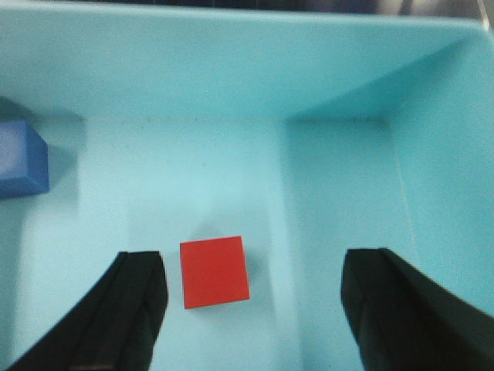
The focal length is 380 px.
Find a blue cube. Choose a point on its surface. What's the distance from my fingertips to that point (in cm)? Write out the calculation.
Where the fingertips would meet: at (247, 267), depth ≈ 12.0 cm
Blue cube: at (19, 158), depth ≈ 21.7 cm
Forward = object depth - fingertip depth = 21.7 - 12.0 = 9.7 cm
Right of the fingertips ≈ -12.9 cm
Down from the fingertips ≈ -3.8 cm
Total distance = sqrt(forward^2 + right^2 + down^2) = sqrt(9.7^2 + (-12.9)^2 + (-3.8)^2) = 16.6 cm
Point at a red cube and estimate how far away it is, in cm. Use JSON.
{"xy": [214, 270], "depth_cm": 20.8}
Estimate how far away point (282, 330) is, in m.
0.239
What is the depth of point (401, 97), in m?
0.263
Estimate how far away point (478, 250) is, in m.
0.222
